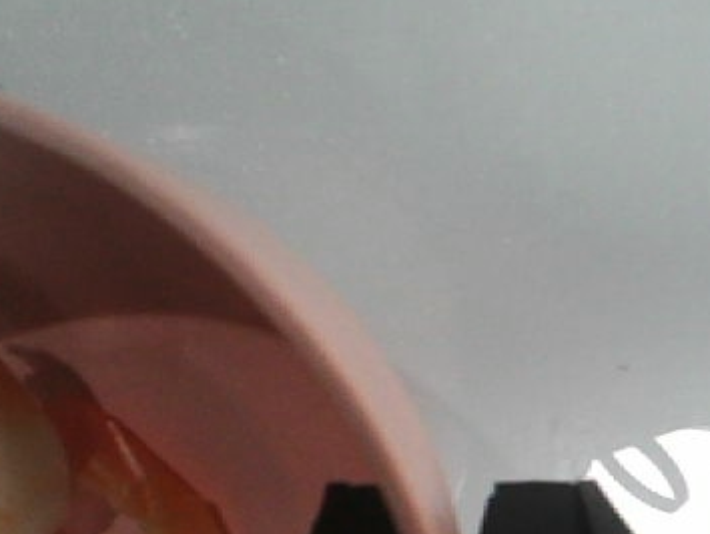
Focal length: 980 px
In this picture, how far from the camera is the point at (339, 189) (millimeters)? roughly 167 millimeters
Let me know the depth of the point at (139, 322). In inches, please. roughly 6.3 inches
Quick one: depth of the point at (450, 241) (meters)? roughly 0.166 meters
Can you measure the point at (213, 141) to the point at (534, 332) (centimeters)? roughly 6.3 centimeters
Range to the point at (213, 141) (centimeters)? roughly 16.8 centimeters
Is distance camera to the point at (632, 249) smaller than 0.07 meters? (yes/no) no
